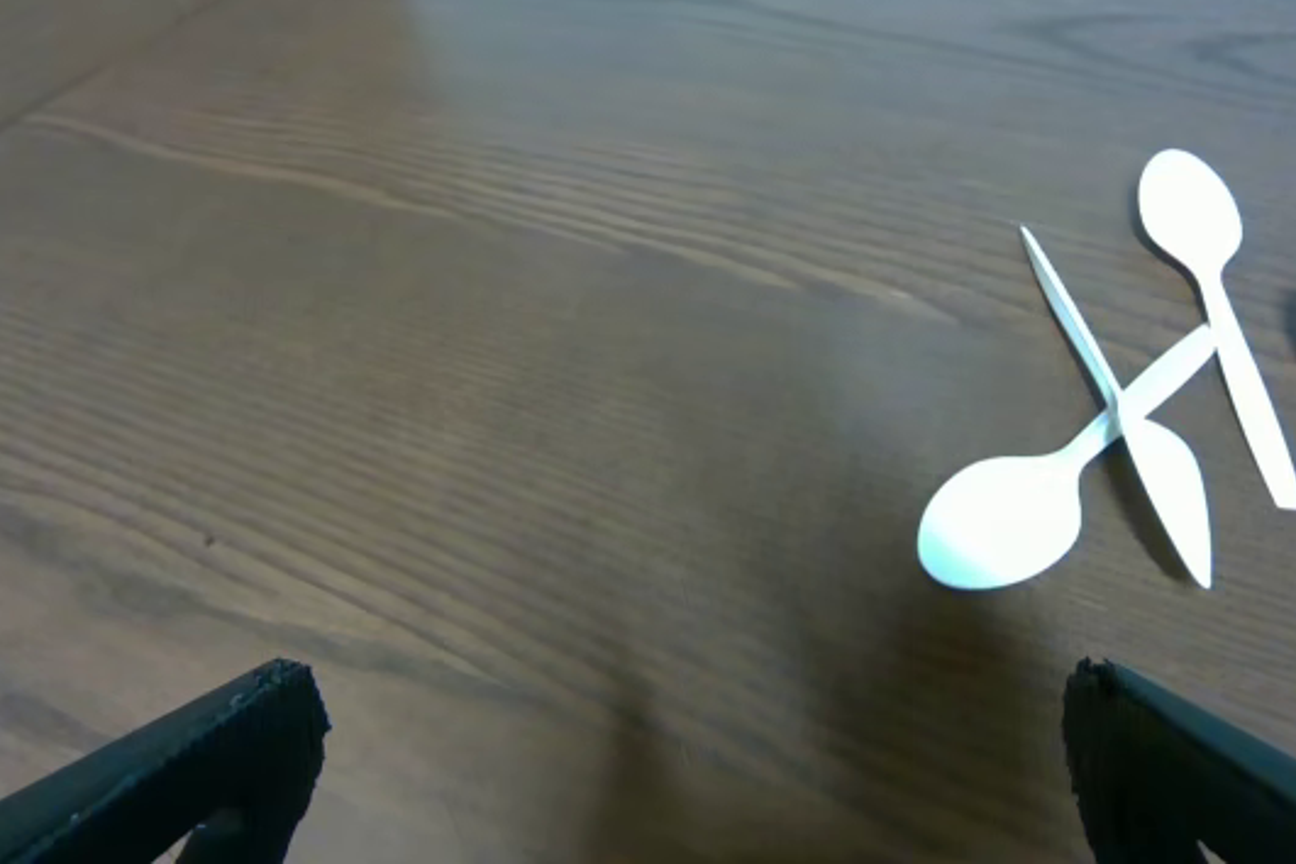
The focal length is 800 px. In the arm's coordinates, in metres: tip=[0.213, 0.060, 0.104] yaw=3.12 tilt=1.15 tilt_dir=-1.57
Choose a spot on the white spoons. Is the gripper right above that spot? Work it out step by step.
White spoons: pixel (1128, 423)
Going straight down, the gripper lands: below the image
Error right in the image ≈ 0.136 m
Error up in the image ≈ 0.126 m
Image right, in the arm's axes = (cos(yaw), sin(yaw)) = (cos(3.12), sin(3.12)) = (-1.000, 0.022)
Image up, in the arm's axes = (-sin(yaw), cos(yaw)) = (-0.022, -1.000)
Move = error right · image right + error up · image up = 0.136 · (-1.000, 0.022) + 0.126 · (-0.022, -1.000) = (-0.139, -0.123) m
Goal = tip + move = (0.213, 0.060) + (-0.139, -0.123) = (0.074, -0.063) m
Distance to move = √((-0.139)² + (-0.123)²) = 0.186 m
Lined up (within 0.02 m)? 0.186 ≥ 0.02, so no
